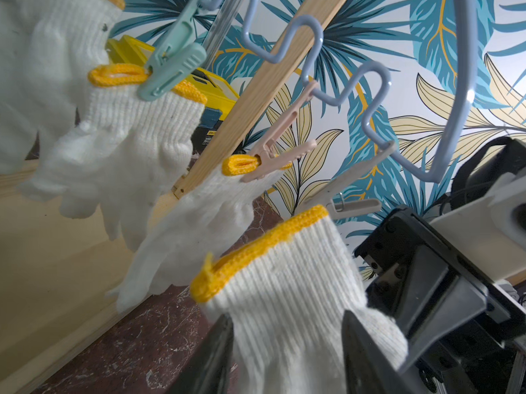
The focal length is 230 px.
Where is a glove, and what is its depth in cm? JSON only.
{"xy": [285, 285], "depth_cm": 10.1}
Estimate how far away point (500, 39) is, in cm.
55.1
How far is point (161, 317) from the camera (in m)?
0.349
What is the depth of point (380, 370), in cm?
6.4
